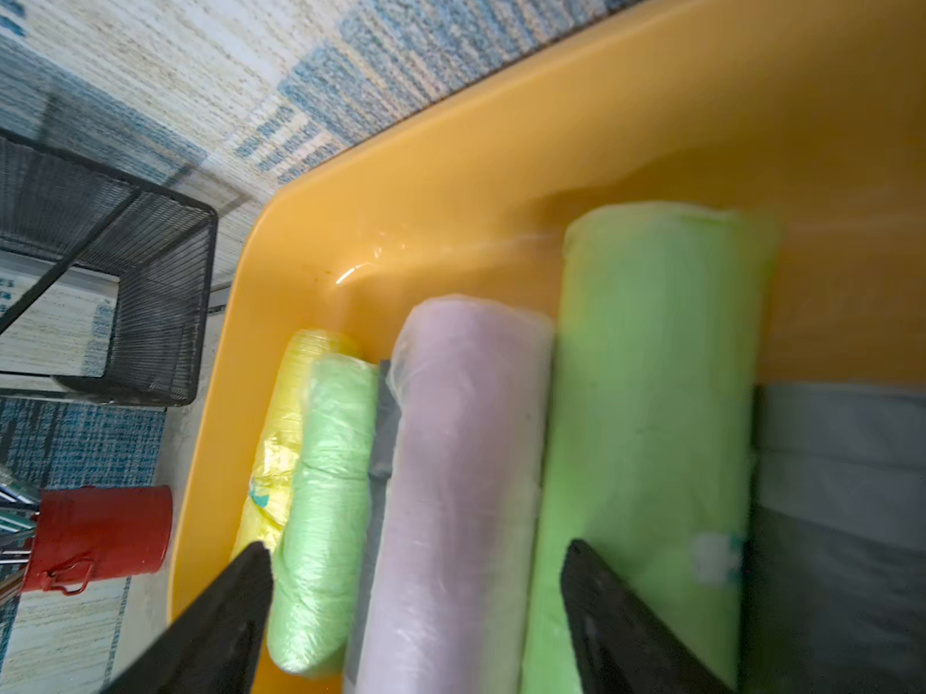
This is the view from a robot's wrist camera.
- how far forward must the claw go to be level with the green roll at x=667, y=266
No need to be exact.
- 3 cm.
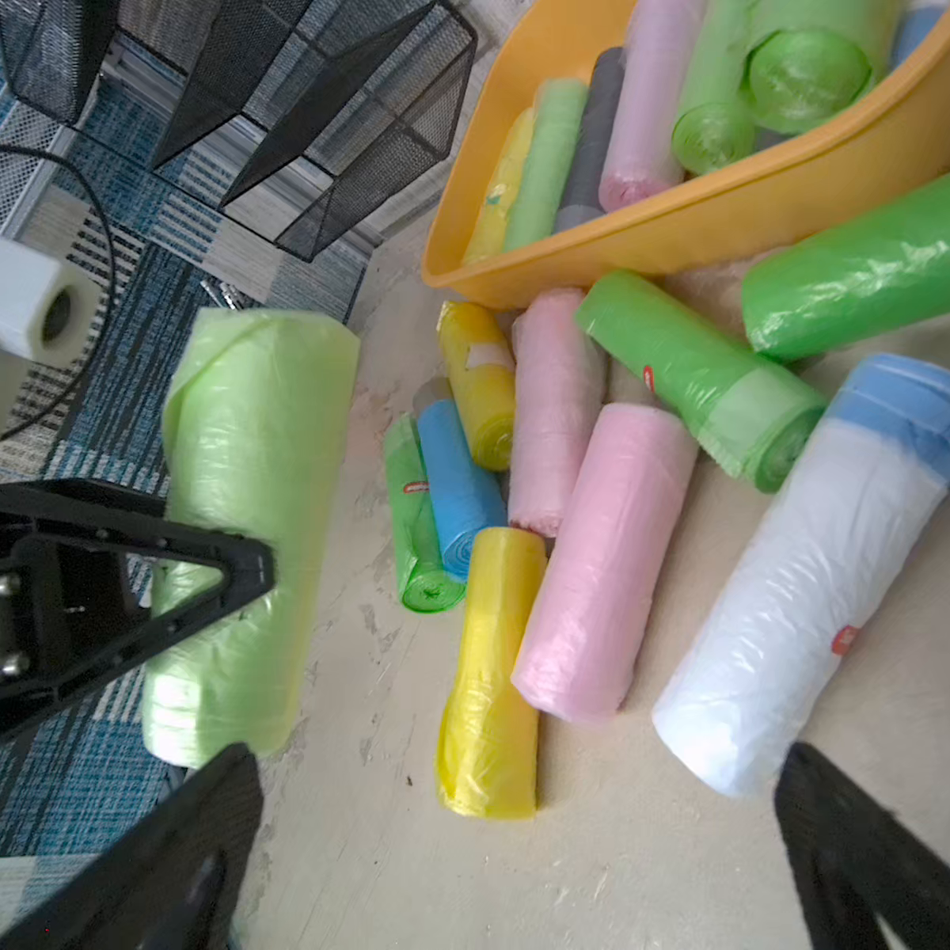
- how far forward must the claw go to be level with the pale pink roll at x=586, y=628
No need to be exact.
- 12 cm.
